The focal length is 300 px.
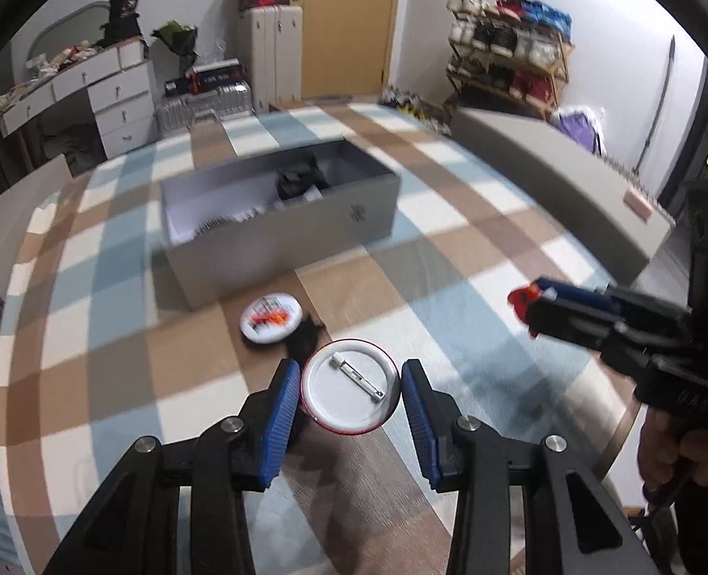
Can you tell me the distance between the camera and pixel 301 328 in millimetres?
190

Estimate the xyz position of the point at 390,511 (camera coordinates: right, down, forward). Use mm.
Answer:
(20, 121, 129)

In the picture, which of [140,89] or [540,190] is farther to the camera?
[140,89]

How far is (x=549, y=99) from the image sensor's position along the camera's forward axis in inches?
38.23

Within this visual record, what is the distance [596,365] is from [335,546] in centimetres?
25.0

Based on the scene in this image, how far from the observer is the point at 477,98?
133.8cm

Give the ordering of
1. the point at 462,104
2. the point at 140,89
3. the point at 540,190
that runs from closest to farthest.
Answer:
the point at 540,190
the point at 140,89
the point at 462,104

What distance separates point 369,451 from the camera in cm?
15.2

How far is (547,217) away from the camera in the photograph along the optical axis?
13.36 inches

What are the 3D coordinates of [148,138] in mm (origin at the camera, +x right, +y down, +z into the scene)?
(-1097, -814, 1188)

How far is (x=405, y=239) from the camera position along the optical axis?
27.3cm

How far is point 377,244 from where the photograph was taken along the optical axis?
264 mm

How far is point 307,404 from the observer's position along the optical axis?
11.3 cm

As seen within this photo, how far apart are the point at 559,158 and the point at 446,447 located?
0.527m

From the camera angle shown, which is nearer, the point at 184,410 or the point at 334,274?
the point at 184,410

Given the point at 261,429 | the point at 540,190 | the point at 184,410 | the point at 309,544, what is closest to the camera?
the point at 261,429

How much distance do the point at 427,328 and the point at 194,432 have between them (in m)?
0.172

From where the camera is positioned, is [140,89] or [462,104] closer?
[140,89]

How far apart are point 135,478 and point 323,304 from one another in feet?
0.575

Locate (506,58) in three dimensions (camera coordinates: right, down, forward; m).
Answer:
(0.739, -1.115, 0.992)

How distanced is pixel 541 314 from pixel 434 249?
6.08 inches

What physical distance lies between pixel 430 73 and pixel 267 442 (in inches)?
93.80

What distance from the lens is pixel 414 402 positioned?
0.094m
